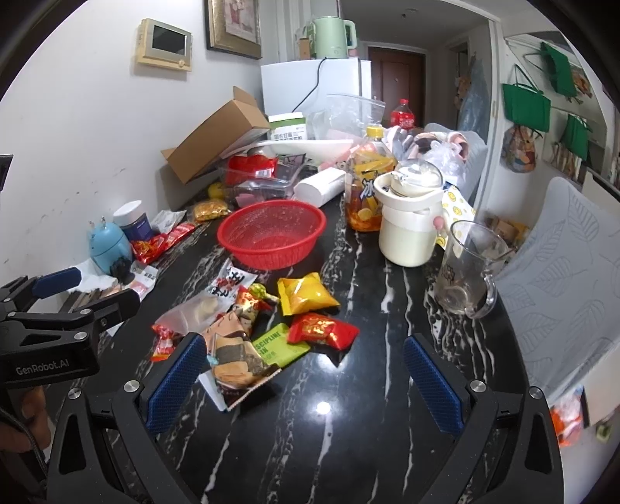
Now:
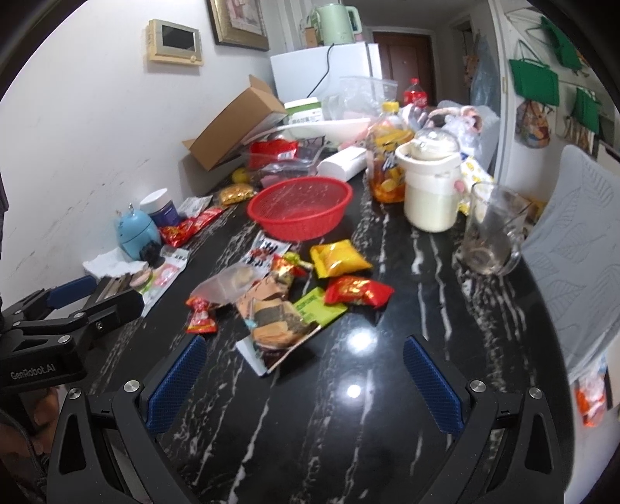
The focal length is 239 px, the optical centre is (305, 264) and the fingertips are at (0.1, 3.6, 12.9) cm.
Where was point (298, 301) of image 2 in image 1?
[262, 337]
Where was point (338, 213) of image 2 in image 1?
[309, 244]
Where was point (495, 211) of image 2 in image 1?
[473, 255]
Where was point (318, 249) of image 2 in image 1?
[285, 282]
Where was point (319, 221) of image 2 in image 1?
[289, 252]
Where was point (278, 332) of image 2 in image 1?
[238, 372]
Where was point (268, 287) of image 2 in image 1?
[231, 324]
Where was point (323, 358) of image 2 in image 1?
[284, 396]
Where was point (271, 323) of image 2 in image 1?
[232, 362]
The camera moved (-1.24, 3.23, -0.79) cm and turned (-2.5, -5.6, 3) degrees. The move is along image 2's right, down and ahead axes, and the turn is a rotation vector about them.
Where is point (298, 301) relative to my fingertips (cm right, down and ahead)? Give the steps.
In image 1: (262, 337)
Lens distortion: too large to triangulate
Depth ≈ 29.2 cm
Right of the camera = (x - centre x) × depth / focal length = (298 - 305) × 29.2 / 239 = -0.9 cm
Down from the camera = (y - centre y) × depth / focal length = (301 - 264) × 29.2 / 239 = 4.5 cm
From the fingertips = (right, down, depth) - fingertips = (-0.9, 4.5, 29.2) - (0.1, 3.6, 12.9) = (-1.0, 0.9, 16.3) cm
Between the fingers? no
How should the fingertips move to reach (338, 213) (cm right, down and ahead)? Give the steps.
In image 1: (309, 244)
Lens distortion: too large to triangulate
Depth ≈ 35.9 cm
Right of the camera ≈ 5.2 cm
Down from the camera ≈ -8.0 cm
From the fingertips = (right, down, depth) - fingertips = (5.2, -8.0, 35.9) - (0.1, 3.6, 12.9) = (5.1, -11.6, 23.0) cm
Between the fingers? no
